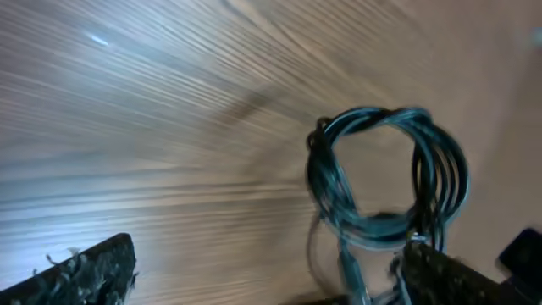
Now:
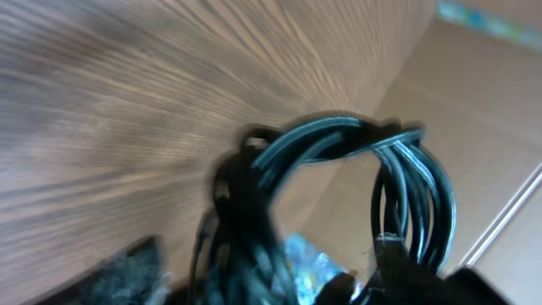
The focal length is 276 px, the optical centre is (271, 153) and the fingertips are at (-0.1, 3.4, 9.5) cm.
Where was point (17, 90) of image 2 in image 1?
[221, 132]
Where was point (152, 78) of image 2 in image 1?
[276, 124]
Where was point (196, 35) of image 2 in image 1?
[297, 98]
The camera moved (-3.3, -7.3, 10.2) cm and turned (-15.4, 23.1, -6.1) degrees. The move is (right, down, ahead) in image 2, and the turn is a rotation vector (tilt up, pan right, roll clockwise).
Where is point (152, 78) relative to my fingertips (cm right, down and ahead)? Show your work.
In image 1: (276, 124)
Lens distortion: small
Without the rotation = (276, 124) rotated by (15.4, -23.1, 6.1) degrees = (163, 32)
Parallax in y = 32 - 78 = -46 px
Pixels from centre = 32 - 153 = -121 px
Depth = (focal length * move down - pixels from centre * move ahead) / parallax = (276 * (-7.3) - (-121) * 10.2) / (-46) = (-2014.8 - (-1234.2)) / (-46) = -780.6 / (-46) = 17.0 cm
Right of the camera = (x - centre x) * depth / focal length = (152 - 271) * 17.0 / 276 = -7.3 cm
Down from the camera = (y - centre y) * depth / focal length = (78 - 153) * 17.0 / 276 = -4.6 cm
Offset = (right, down, depth) - fingertips = (-7.3, -4.6, 17.0) - (-0.1, 3.4, 9.5) = (-7.2, -8.0, 7.5) cm
Between the fingers? no
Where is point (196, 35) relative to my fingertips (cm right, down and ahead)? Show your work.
In image 1: (297, 98)
Lens distortion: small
Without the rotation = (297, 98) rotated by (15.4, -23.1, 6.1) degrees = (190, 6)
Parallax in y = 6 - 35 = -29 px
Pixels from centre = 6 - 153 = -147 px
Depth = (focal length * move down - pixels from centre * move ahead) / parallax = (276 * (-7.3) - (-147) * 10.2) / (-29) = (-2014.8 - (-1499.4)) / (-29) = -515.4 / (-29) = 17.8 cm
Right of the camera = (x - centre x) * depth / focal length = (196 - 271) * 17.8 / 276 = -4.8 cm
Down from the camera = (y - centre y) * depth / focal length = (35 - 153) * 17.8 / 276 = -7.6 cm
Offset = (right, down, depth) - fingertips = (-4.8, -7.6, 17.8) - (-0.1, 3.4, 9.5) = (-4.7, -11.0, 8.3) cm
Between the fingers? no
